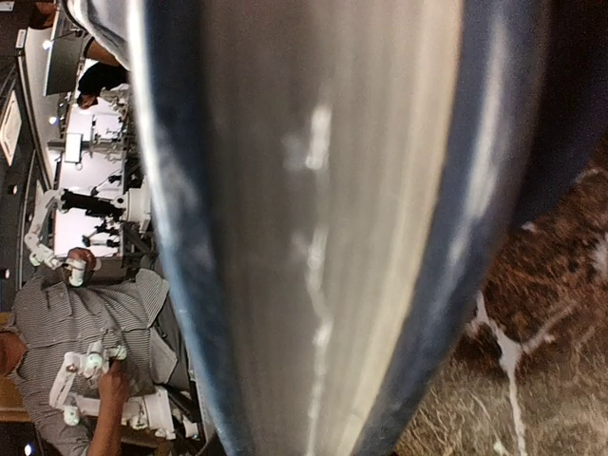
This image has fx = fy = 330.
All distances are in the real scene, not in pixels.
Could you work out the distance between pixel (70, 122) and pixel (533, 431)? Roughly is fine.
Estimated: 366 centimetres.

Of pixel (70, 122) and pixel (29, 368), which one is farther from the camera?
Farther: pixel (70, 122)

closest to cam between pixel (109, 141) and pixel (533, 431)?
Closer: pixel (533, 431)

depth from camera for pixel (106, 143)
Roughly is fine.
Somewhere near 279 centimetres.

